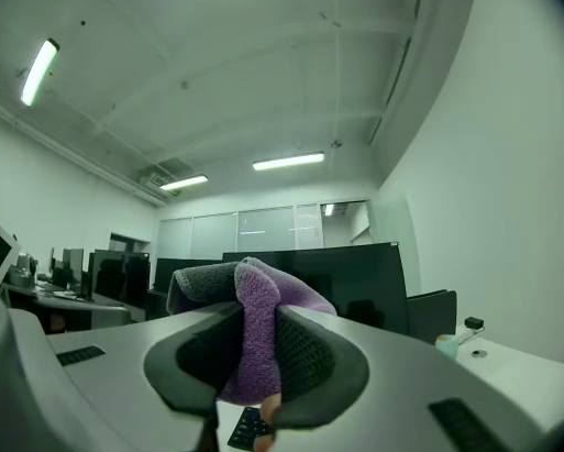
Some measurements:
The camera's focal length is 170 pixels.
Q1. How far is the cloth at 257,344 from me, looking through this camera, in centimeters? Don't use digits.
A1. Nine centimetres.

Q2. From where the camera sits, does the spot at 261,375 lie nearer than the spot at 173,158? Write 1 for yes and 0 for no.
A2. 1

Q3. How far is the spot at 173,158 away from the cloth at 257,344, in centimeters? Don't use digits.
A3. Four hundred sixty-seven centimetres.

